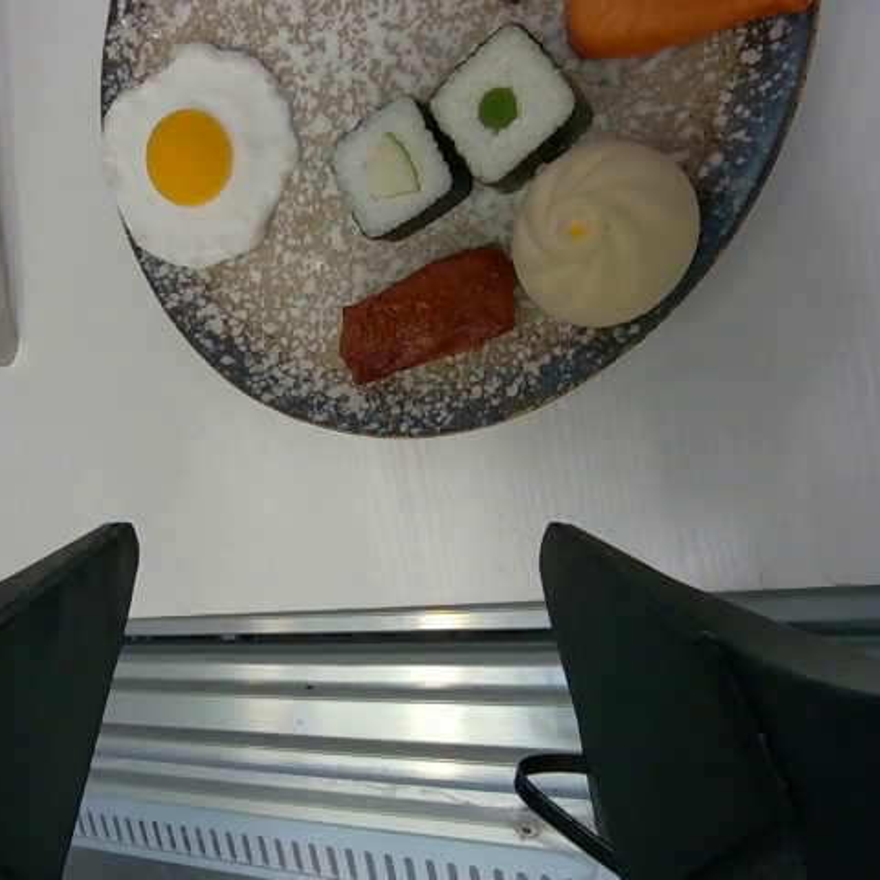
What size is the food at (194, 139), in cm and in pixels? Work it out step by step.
True span ~ 8.3 cm
Edge pixels: (161, 72), (248, 248)
Apparent span = sqrt((248 - 161)**2 + (248 - 72)**2) = 196 px
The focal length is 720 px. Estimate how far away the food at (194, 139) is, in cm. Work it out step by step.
Distance from the camera = focal length * true span / apparent span = 720 * 8.3 / 196 = 30.5 cm
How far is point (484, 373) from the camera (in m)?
0.278
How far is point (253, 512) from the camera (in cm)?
35.3
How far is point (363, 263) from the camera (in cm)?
29.6
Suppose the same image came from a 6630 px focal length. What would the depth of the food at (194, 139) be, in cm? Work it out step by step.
Distance from the camera = focal length * true span / apparent span = 6630 * 8.3 / 196 = 280.8 cm
